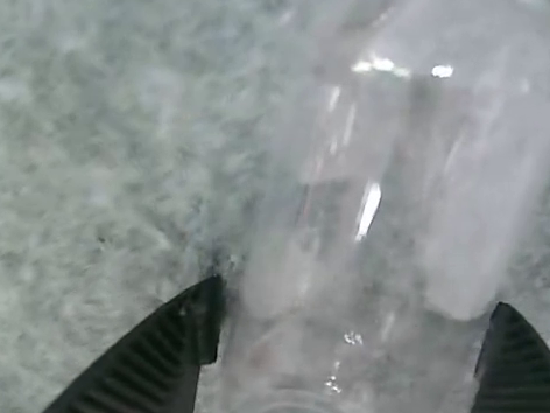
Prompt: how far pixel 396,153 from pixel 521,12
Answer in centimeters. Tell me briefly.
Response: The vector from pixel 396,153 to pixel 521,12 has a length of 4.0 centimeters.

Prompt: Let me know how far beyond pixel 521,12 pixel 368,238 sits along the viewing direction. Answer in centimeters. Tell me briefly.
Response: Along the optical axis, pixel 368,238 is offset behind pixel 521,12 by 2.2 centimeters.

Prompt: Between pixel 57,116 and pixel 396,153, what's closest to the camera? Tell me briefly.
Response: For pixel 57,116 versus pixel 396,153, closer to the camera is pixel 57,116.

